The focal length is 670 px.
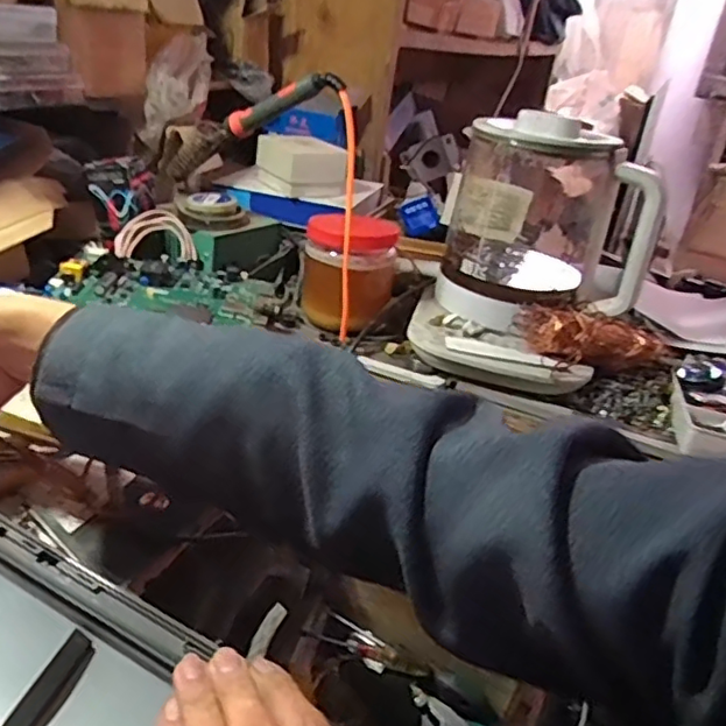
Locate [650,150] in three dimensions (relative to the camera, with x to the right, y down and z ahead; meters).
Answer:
(1.057, -0.788, 2.547)

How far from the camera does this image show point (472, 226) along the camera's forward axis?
0.85 metres

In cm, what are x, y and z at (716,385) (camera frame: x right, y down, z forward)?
(30.6, 1.8, 62.1)

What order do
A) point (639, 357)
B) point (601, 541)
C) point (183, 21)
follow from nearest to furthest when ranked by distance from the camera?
point (601, 541) → point (639, 357) → point (183, 21)

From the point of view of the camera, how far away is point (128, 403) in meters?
0.35

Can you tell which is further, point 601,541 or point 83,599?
point 83,599

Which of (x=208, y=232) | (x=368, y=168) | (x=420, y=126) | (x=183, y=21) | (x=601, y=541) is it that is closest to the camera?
(x=601, y=541)

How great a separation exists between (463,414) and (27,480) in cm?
29.7

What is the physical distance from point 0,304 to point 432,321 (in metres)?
0.39

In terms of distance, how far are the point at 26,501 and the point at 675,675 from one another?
37.9 cm

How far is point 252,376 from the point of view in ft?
1.12

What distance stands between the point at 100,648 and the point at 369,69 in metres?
0.98

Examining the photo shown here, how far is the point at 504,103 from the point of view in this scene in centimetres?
189.0

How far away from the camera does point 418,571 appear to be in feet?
0.99

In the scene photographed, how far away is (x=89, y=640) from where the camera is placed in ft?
1.08

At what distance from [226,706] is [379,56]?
1.00 m

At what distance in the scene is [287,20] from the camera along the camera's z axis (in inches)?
43.17

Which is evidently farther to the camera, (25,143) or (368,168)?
(368,168)

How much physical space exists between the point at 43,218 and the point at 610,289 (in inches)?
22.82

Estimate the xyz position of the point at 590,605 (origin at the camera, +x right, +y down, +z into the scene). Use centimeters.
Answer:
(8.0, 8.5, 25.3)

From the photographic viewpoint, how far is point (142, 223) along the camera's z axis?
688 mm

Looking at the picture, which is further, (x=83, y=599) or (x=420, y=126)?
(x=420, y=126)

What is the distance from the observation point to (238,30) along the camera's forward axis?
99.5 centimetres
